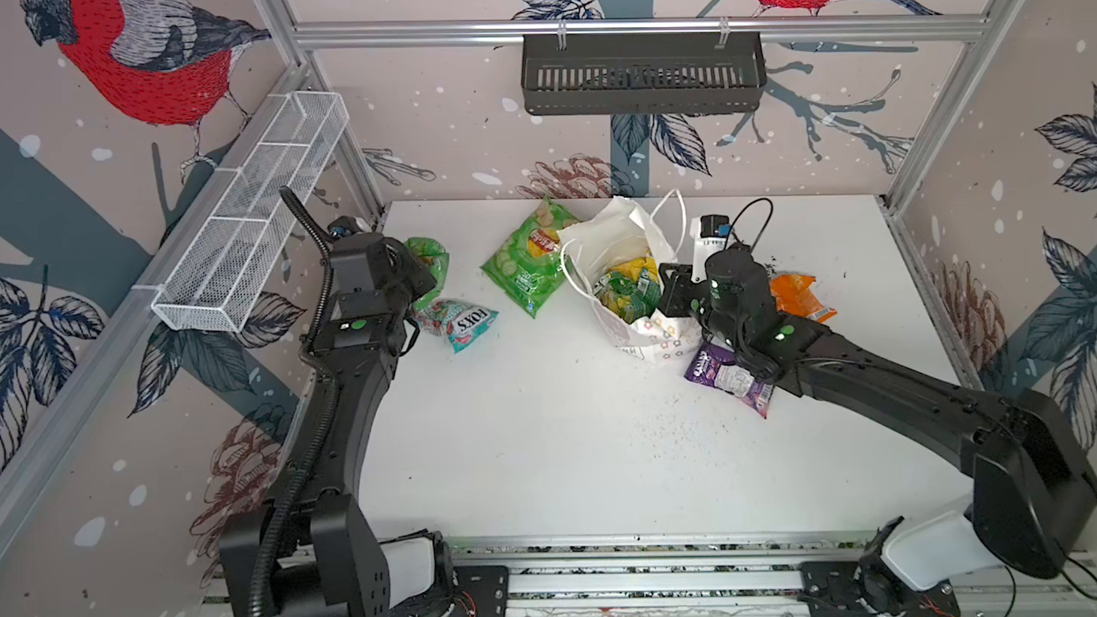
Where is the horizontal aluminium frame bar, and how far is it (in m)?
(557, 28), 0.914 m
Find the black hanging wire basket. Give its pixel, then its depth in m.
(561, 77), 0.948 m
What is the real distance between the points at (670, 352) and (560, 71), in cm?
52.7
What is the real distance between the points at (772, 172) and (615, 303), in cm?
51.3
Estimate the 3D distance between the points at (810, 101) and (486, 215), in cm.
72.8
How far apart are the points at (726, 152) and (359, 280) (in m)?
0.815
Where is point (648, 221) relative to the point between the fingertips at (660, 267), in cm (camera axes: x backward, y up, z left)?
-0.3, 7.1, 1.8
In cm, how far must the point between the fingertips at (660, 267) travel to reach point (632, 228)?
8.6
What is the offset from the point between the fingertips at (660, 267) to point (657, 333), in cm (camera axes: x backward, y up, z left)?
4.1, -9.3, 0.8
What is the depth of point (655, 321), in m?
0.805
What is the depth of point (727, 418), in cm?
91.0
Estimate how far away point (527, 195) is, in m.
1.257
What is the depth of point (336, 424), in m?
0.482
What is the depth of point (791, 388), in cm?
59.9
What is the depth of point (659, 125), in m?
1.129
